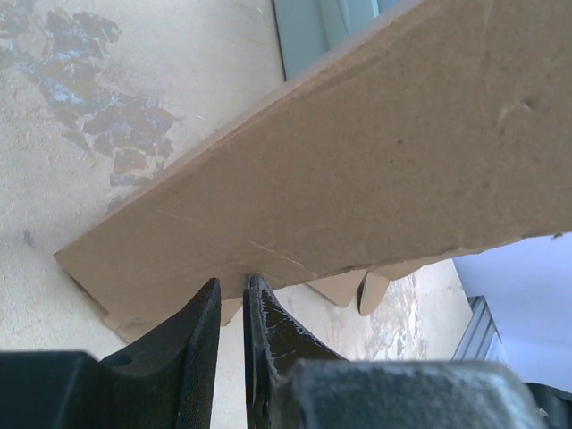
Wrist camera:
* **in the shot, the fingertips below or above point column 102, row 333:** above
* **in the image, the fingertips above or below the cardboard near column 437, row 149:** below
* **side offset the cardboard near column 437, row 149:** right 56 mm
